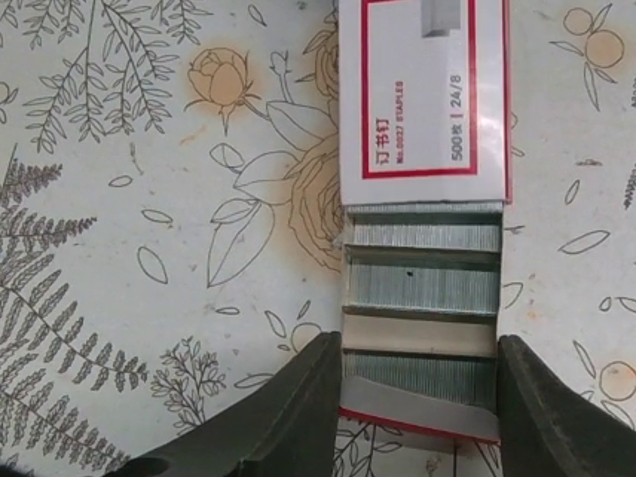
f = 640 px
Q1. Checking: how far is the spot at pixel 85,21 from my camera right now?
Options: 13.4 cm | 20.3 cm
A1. 20.3 cm

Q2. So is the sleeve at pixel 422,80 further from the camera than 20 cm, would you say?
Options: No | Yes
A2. No

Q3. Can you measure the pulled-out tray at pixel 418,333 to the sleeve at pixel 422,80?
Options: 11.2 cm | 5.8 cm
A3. 5.8 cm

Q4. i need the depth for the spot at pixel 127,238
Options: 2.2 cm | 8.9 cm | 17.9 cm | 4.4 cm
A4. 17.9 cm

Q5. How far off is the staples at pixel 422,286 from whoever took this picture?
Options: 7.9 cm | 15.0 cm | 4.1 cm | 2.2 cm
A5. 15.0 cm

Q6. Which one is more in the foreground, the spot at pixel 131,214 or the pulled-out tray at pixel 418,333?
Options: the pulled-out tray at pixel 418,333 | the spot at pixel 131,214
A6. the pulled-out tray at pixel 418,333

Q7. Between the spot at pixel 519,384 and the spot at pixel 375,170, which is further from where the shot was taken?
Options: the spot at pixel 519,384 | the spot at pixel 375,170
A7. the spot at pixel 375,170

